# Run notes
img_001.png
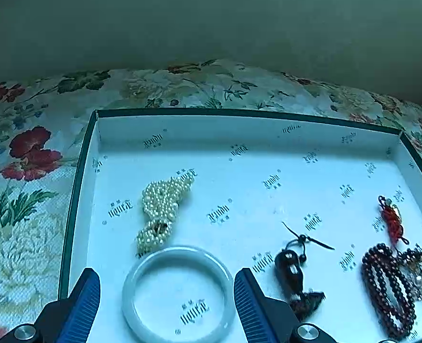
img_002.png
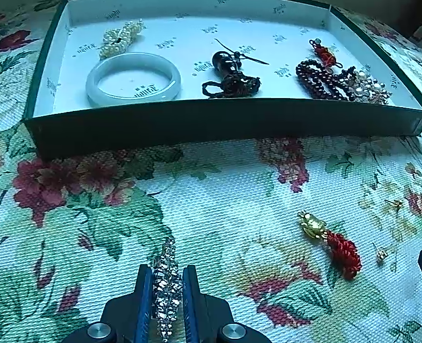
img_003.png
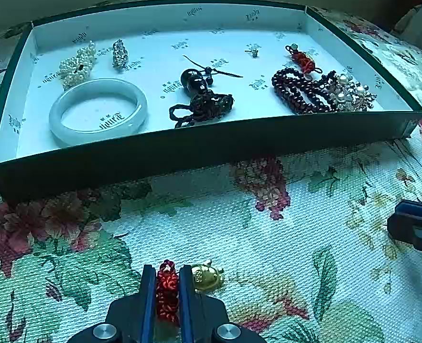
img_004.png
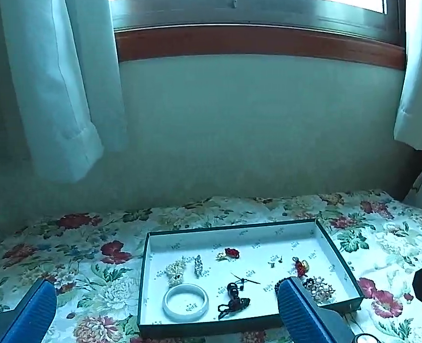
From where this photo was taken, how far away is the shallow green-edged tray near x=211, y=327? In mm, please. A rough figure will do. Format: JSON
{"answer_mm": 349}

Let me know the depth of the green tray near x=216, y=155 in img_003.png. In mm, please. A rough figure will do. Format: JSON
{"answer_mm": 171}

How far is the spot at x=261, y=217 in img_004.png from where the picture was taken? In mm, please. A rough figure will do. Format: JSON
{"answer_mm": 631}

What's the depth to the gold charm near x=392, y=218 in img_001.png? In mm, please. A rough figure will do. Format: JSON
{"answer_mm": 231}

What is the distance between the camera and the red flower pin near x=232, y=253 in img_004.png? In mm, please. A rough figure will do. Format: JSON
{"answer_mm": 509}

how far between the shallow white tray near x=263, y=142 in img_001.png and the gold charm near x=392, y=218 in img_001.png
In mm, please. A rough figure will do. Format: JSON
{"answer_mm": 142}

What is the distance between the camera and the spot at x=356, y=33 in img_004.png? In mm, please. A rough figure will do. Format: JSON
{"answer_mm": 752}

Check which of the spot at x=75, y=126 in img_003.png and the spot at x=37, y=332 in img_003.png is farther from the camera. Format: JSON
{"answer": "spot at x=75, y=126 in img_003.png"}

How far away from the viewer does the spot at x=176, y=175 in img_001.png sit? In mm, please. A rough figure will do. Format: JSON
{"answer_mm": 237}

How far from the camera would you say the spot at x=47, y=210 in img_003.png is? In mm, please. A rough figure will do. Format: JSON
{"answer_mm": 145}

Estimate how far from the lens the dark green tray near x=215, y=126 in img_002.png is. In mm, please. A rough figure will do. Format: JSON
{"answer_mm": 176}

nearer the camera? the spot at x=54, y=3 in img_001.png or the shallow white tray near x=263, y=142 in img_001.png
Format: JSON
{"answer": "shallow white tray near x=263, y=142 in img_001.png"}

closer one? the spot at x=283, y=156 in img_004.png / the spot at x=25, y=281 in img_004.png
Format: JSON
{"answer": "spot at x=25, y=281 in img_004.png"}

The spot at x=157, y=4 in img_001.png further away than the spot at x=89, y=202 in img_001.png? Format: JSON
{"answer": true}

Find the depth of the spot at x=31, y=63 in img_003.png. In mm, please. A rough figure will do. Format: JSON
{"answer_mm": 229}

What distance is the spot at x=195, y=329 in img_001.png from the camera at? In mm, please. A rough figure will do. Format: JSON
{"answer_mm": 156}

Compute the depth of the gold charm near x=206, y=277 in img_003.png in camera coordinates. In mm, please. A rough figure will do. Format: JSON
{"answer_mm": 127}

